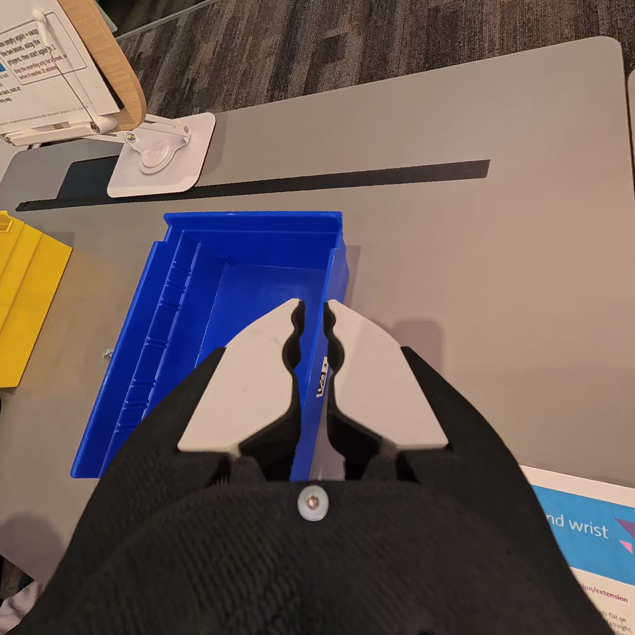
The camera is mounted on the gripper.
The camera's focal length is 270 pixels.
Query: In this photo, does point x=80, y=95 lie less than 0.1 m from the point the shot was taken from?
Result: nope
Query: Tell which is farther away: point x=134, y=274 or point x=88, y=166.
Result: point x=88, y=166
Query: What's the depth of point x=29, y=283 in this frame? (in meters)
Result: 0.459
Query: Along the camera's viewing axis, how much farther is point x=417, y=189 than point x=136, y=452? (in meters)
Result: 0.264
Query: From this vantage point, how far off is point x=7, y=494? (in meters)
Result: 0.408
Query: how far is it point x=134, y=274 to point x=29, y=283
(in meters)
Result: 0.191
